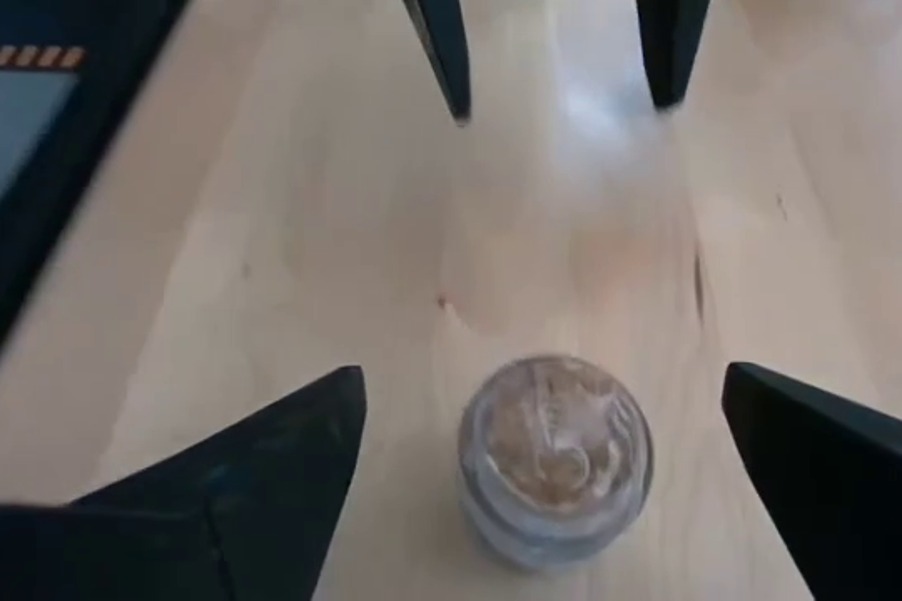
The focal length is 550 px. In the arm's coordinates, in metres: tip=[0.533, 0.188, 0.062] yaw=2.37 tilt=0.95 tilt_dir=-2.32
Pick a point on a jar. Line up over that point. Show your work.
Jar: pixel (557, 438)
Where the gripper would land: (542, 394)
Offset right in the image ≈ 0.003 m
Offset up in the image ≈ -0.009 m
Image right, in the arm's axes = (cos(yaw), sin(yaw)) = (cos(2.37), sin(2.37)) = (-0.717, 0.697)
Image up, in the arm's axes = (-sin(yaw), cos(yaw)) = (-0.697, -0.717)
Move = offset right × image right + offset up × image up = 0.003 × (-0.717, 0.697) + (-0.009) × (-0.697, -0.717) = (0.004, 0.009) m
Target = tip + move = (0.533, 0.188) + (0.004, 0.009) = (0.537, 0.197) m
Distance to move = √(0.004² + 0.009²) = 0.010 m
Already lined up (within 0.02 m)? 0.010 < 0.02, so yes
